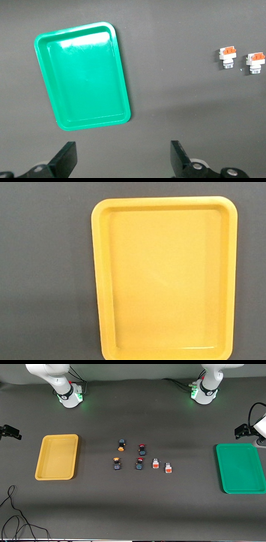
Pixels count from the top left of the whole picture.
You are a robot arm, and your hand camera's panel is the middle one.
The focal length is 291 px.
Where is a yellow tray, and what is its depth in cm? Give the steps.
Position in the image: (165, 281)
Endpoints: (96, 283), (235, 280)
Apparent size = √((235 − 96)² + (283 − 280)²) = 139 px
Physical size ≈ 26.6 cm
Distance from the camera = focal length × physical size / apparent size = 291 × 26.6 / 139 = 55.7 cm
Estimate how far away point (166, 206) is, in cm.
53.3
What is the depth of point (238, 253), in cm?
56.6
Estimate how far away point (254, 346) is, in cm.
61.3
